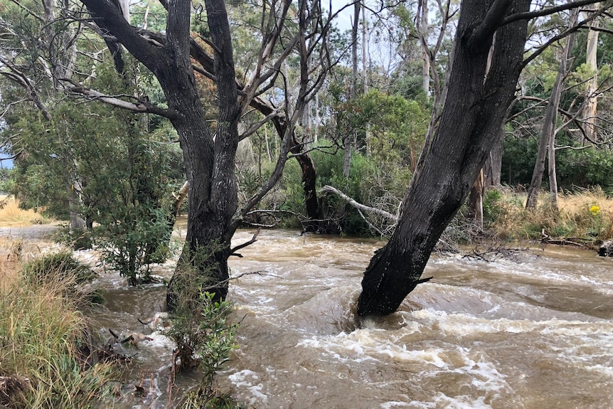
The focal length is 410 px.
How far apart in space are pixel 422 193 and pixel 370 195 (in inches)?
274

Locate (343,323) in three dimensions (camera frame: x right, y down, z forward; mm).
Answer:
(448, 1426, 4918)

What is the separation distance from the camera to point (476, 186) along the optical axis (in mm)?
10375

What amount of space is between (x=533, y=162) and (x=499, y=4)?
64.9 ft

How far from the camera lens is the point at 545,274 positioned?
7191 mm

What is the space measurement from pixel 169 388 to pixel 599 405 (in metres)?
3.14

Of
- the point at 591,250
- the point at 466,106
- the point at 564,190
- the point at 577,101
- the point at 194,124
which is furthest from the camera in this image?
the point at 577,101

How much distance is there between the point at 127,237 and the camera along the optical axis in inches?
201

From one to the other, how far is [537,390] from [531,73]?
18.7m

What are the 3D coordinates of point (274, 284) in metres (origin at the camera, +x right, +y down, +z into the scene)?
(-0.52, 1.33, 6.78)

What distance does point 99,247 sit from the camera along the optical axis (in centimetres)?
516

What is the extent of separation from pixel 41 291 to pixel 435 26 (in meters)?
21.3

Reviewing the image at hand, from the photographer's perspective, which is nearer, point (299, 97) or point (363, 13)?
point (299, 97)

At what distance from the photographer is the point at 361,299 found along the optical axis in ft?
16.3

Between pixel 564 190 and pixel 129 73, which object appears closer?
pixel 129 73

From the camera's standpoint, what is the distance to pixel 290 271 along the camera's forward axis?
7.70 m

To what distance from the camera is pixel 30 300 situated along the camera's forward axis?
332cm

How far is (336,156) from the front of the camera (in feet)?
43.4

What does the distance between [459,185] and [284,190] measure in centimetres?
1013

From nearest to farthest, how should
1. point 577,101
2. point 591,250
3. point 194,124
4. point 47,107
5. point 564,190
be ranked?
point 194,124 → point 47,107 → point 591,250 → point 564,190 → point 577,101

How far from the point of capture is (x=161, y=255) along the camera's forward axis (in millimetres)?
5199

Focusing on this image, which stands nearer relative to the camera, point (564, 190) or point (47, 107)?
point (47, 107)

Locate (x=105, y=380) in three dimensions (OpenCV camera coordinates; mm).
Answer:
(-1461, 1277, 2979)
